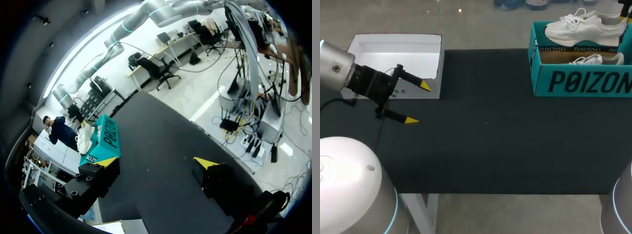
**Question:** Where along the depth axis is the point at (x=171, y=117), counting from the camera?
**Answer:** 52.3 centimetres

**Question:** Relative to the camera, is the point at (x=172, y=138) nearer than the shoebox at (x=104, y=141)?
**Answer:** yep

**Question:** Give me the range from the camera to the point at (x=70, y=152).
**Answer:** 238.1 centimetres

